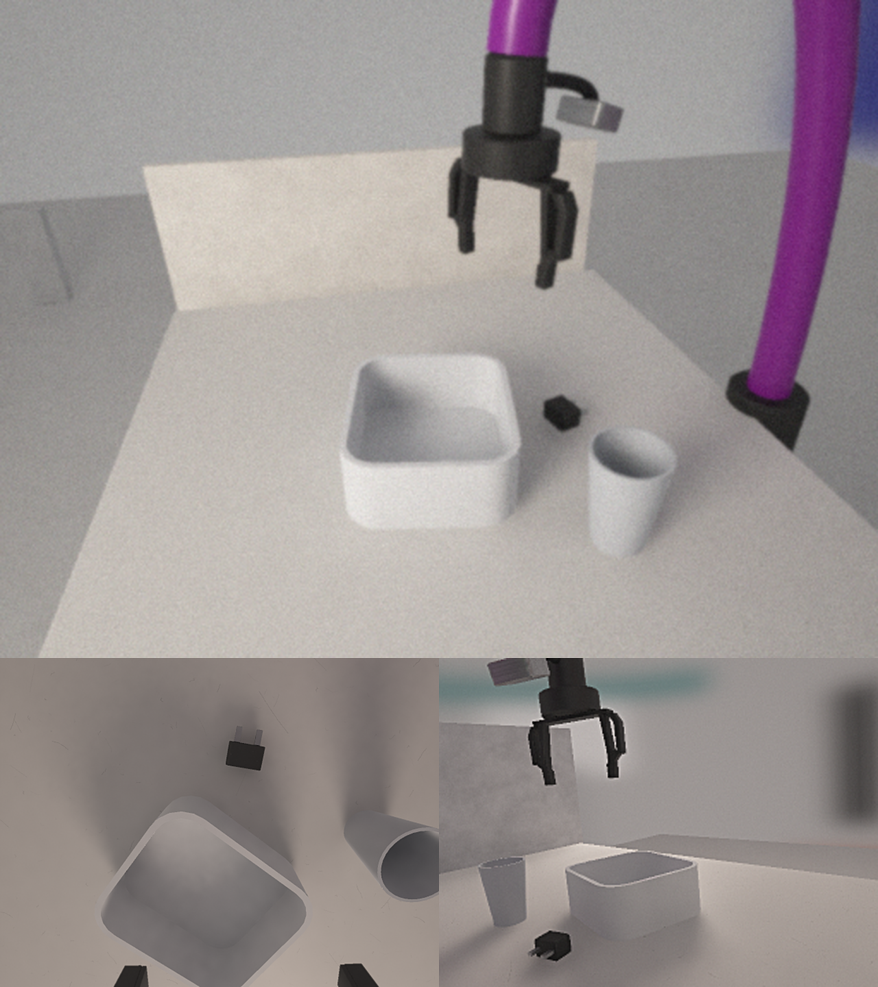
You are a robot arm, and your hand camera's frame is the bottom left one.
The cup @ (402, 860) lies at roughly 30 cm from the camera.
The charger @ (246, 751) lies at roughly 29 cm from the camera.
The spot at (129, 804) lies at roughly 34 cm from the camera.
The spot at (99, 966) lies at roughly 41 cm from the camera.
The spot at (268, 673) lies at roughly 29 cm from the camera.
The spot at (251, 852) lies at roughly 27 cm from the camera.
